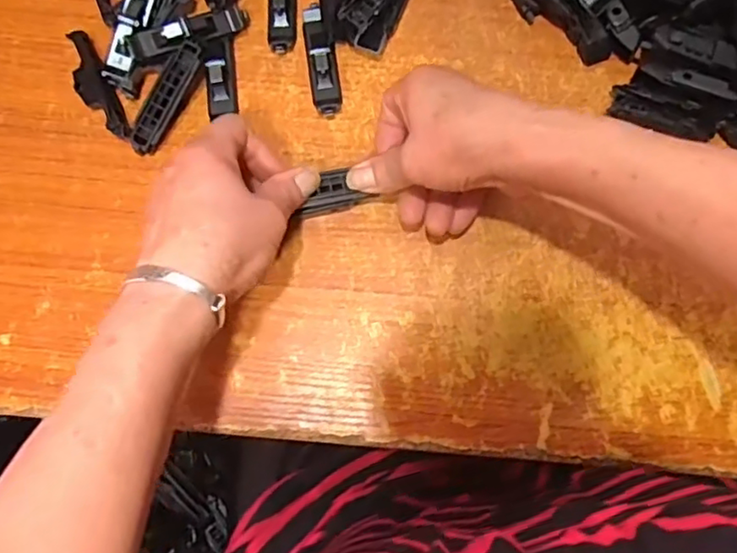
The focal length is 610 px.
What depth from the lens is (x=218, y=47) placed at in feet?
1.327

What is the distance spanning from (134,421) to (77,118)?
0.238 m

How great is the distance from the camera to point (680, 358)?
0.371 m

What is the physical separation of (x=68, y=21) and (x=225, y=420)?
0.290m

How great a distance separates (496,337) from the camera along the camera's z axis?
1.239 ft

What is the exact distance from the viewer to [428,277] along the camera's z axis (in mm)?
384

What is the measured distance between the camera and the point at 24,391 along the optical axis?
1.239ft

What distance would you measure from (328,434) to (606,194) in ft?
0.683

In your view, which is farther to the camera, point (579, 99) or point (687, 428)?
point (579, 99)

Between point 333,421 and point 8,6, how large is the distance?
35.9cm

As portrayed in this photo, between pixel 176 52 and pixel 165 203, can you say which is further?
pixel 176 52

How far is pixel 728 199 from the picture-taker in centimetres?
24.8

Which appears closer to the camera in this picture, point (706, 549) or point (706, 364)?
point (706, 549)

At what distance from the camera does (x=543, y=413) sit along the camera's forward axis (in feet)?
1.205

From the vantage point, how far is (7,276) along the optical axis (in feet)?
1.270

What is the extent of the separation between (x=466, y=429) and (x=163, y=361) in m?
0.183

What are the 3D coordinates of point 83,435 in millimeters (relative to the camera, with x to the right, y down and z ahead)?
(-114, 63, 252)

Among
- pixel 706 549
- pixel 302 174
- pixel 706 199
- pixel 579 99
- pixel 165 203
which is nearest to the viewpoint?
pixel 706 549

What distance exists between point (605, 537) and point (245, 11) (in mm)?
376

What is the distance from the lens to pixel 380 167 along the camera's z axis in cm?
35.9

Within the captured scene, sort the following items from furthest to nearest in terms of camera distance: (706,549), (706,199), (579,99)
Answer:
(579,99)
(706,199)
(706,549)

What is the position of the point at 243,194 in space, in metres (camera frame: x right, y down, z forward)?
(-0.063, -0.042, 0.313)

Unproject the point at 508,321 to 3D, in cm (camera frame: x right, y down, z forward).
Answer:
(8.6, 2.7, 37.8)
